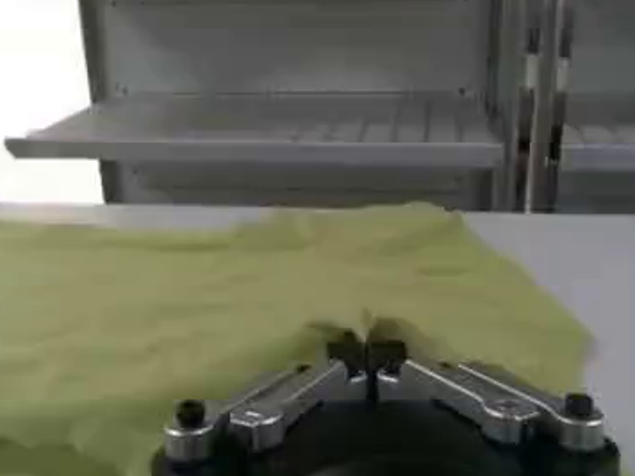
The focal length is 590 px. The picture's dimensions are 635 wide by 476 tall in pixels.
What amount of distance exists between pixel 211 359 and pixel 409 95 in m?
1.074

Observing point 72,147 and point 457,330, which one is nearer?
point 457,330

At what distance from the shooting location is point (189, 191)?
1.468 metres

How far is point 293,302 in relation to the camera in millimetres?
401

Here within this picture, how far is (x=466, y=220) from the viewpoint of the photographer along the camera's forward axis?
516 millimetres

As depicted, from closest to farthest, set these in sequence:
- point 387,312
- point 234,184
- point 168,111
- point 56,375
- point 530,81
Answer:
1. point 56,375
2. point 387,312
3. point 530,81
4. point 168,111
5. point 234,184

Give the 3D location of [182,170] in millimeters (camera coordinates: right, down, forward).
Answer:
(-324, -164, 1448)

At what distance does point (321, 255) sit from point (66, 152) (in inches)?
31.84

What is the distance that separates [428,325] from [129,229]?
0.963 feet

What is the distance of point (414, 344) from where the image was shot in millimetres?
346

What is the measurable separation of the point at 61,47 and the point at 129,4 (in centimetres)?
44.0

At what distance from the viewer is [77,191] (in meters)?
1.860

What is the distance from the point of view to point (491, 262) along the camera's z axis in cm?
43.7

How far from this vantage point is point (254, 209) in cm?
55.8

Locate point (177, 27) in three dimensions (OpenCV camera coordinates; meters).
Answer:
(-0.316, -0.476, 1.345)

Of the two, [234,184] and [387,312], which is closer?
[387,312]

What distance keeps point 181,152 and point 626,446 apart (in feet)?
3.009

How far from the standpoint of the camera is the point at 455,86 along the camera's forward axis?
50.62 inches

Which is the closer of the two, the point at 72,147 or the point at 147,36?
the point at 72,147

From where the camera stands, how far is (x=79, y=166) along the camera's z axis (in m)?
1.819

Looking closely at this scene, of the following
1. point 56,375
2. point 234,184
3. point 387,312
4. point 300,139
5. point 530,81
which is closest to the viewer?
point 56,375

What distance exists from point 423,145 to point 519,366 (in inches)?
27.66

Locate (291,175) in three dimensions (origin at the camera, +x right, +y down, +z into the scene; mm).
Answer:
(-59, -147, 1397)
